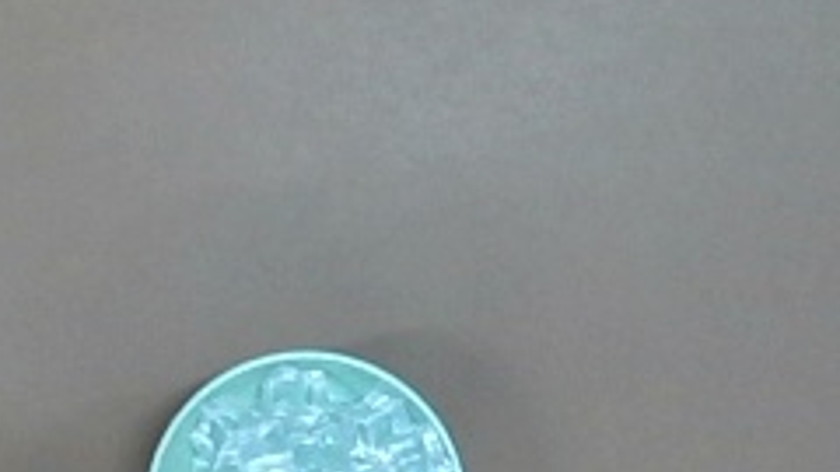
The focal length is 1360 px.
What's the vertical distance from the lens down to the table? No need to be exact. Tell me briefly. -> The camera is at 61cm.
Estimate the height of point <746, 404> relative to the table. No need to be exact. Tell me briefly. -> Its height is 0cm.
